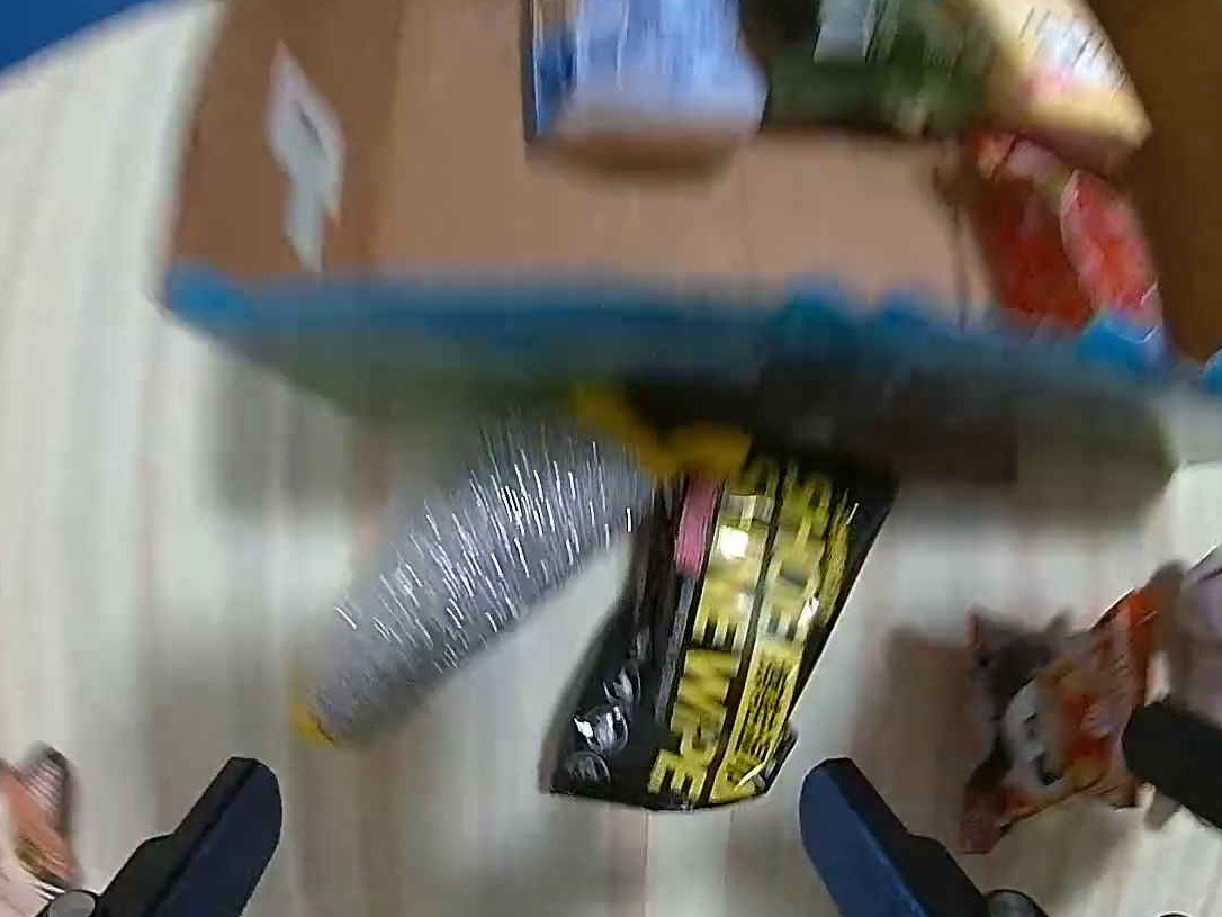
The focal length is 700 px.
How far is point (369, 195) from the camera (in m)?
0.172
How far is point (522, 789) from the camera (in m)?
0.188
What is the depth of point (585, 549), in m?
0.183
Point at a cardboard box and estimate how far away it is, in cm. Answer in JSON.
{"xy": [373, 227], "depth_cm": 17.6}
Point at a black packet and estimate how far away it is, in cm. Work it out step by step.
Pixel: (647, 710)
Opposite edges: (646, 808), (793, 453)
Size in the image = sqrt((793 - 646)^2 + (808 - 453)^2) = 384 px
Actual size: about 10.7 cm
Depth = focal length * actual size / size in the image = 700 * 10.7 / 384 = 19.5 cm
